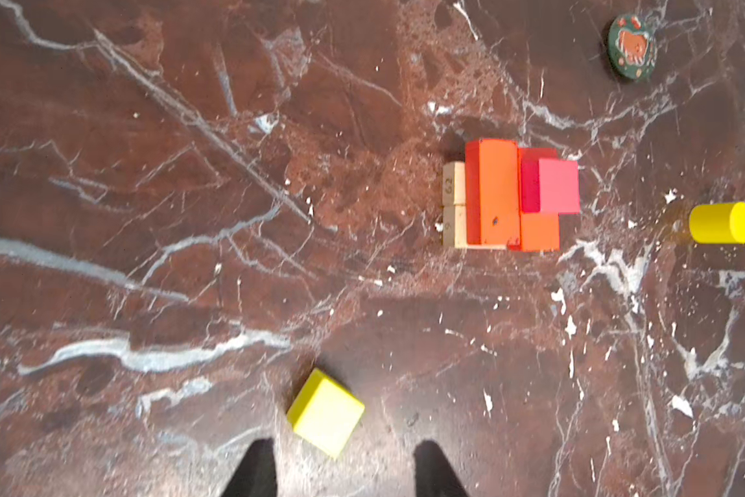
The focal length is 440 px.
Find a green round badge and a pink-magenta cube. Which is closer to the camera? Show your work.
Green round badge: at (633, 43), depth ≈ 33.8 cm
Pink-magenta cube: at (550, 176), depth ≈ 25.7 cm
Compare the depths: 25.7 < 33.8
Answer: pink-magenta cube
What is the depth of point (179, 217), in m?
0.228
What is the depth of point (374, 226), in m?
0.266
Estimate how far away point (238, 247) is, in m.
0.238
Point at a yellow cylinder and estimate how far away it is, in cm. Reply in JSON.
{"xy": [723, 224], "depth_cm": 34.0}
